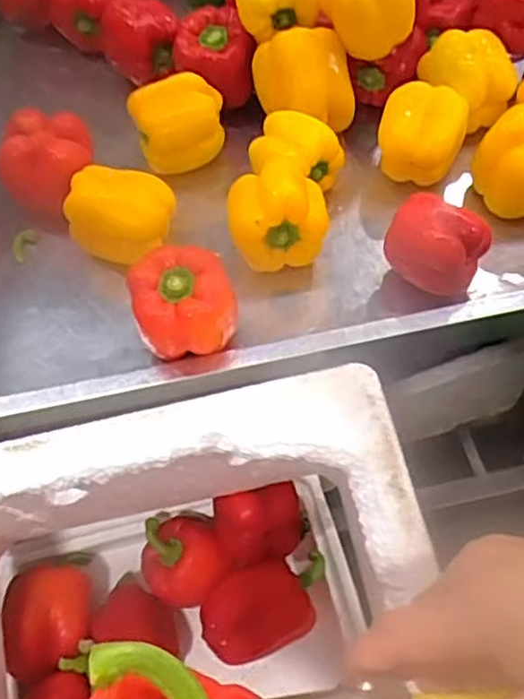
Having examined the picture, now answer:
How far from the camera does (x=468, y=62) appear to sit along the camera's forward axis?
70.5cm

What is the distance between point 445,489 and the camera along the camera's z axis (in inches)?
45.13

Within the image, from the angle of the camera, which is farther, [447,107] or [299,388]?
[447,107]

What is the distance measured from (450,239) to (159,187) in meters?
0.276

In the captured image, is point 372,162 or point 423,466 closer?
point 372,162

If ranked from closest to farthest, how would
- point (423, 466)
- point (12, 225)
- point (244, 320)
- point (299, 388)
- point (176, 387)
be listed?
point (299, 388), point (176, 387), point (244, 320), point (12, 225), point (423, 466)

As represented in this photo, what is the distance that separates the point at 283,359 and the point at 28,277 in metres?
0.279

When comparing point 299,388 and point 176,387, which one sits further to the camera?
point 176,387

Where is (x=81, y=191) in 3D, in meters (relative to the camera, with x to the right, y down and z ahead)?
(-0.165, -0.145, 0.621)

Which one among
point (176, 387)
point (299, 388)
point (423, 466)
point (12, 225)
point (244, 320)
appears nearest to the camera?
point (299, 388)

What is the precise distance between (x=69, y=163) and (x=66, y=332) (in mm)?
173

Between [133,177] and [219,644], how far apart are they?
17.43 inches

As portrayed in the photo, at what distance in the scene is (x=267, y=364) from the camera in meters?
0.585

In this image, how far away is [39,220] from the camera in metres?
0.706

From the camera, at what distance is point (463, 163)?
0.756 m

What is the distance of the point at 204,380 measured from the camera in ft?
1.909

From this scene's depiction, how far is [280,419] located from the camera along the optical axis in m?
0.414

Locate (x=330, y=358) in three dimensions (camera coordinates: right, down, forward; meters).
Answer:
(0.060, 0.008, 0.589)

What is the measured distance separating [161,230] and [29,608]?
0.378 metres

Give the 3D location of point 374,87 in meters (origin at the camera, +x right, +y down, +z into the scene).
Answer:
(0.127, -0.294, 0.759)

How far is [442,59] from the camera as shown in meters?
0.706

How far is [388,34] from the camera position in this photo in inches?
29.01

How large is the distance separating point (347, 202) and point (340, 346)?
20.2 centimetres
